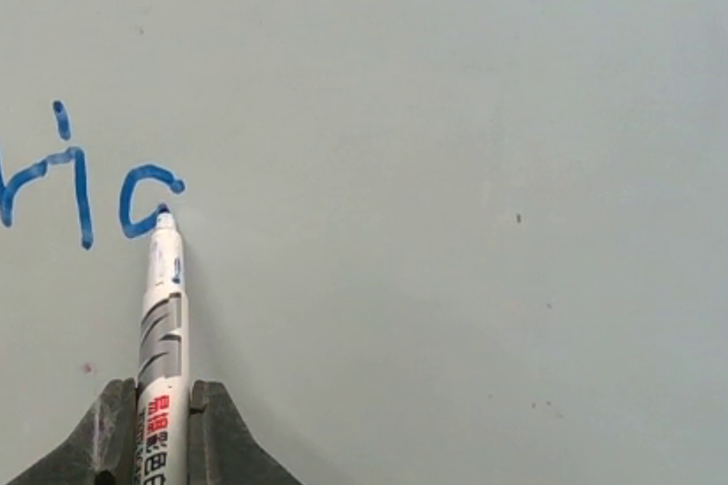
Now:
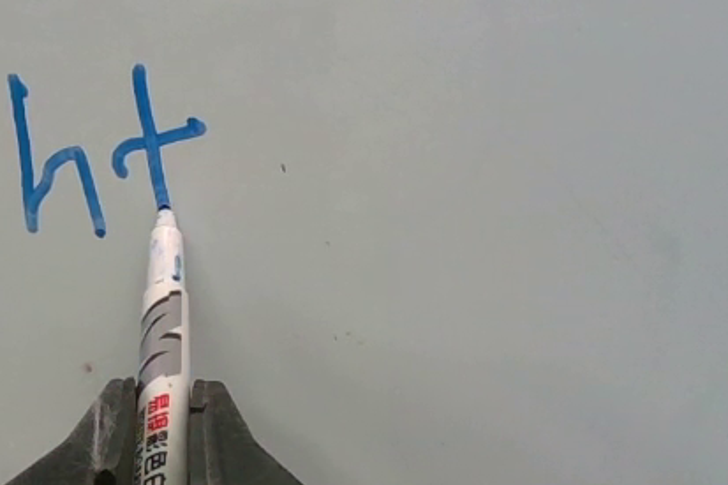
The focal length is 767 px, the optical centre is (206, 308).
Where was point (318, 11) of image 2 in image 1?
[594, 59]
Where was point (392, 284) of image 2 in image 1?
[606, 361]
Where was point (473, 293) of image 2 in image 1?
[696, 387]
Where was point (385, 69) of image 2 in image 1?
[655, 133]
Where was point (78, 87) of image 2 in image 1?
[314, 99]
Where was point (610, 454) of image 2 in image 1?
out of view
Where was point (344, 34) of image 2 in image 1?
[618, 88]
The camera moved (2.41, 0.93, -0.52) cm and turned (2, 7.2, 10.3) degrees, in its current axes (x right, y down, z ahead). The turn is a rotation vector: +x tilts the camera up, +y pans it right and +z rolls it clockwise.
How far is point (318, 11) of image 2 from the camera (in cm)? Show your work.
Same point in image 1: (594, 59)
Lens distortion: small
Corrected for the turn = (594, 59) rotated by (-2, -7.2, -10.3) degrees = (432, 47)
Parallax in x = 432 - 318 = 114 px
Pixels from centre = 432 - 206 = 226 px
Depth = (focal length * move right - pixels from centre * move ahead) / parallax = (767 * 2.41 - 226 * (-0.52)) / 114 = (1848.47 - (-117.52)) / 114 = 1965.99 / 114 = 17.2 cm
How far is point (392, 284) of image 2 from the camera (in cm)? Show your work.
Same point in image 1: (606, 361)
Lens distortion: small
Corrected for the turn = (606, 361) rotated by (-2, -7.2, -10.3) degrees = (496, 324)
Parallax in x = 496 - 392 = 104 px
Pixels from centre = 496 - 206 = 290 px
Depth = (focal length * move right - pixels from centre * move ahead) / parallax = (767 * 2.41 - 290 * (-0.52)) / 104 = (1848.47 - (-150.8)) / 104 = 1999.27 / 104 = 19.2 cm
